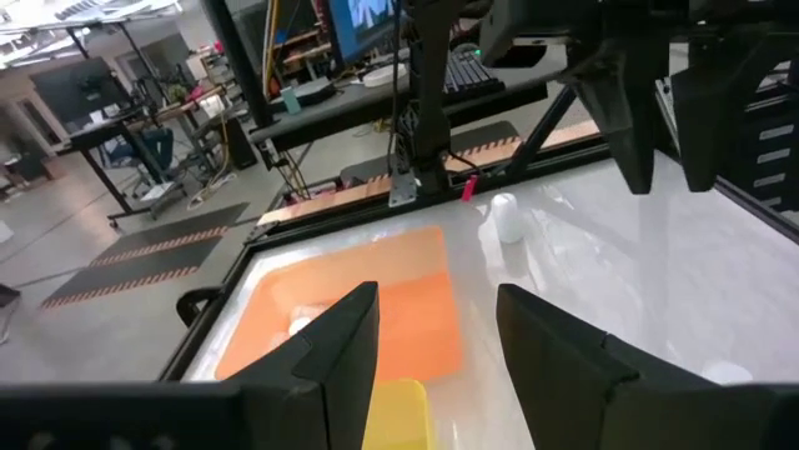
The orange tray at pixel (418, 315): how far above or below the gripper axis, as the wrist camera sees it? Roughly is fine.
203 millimeters down

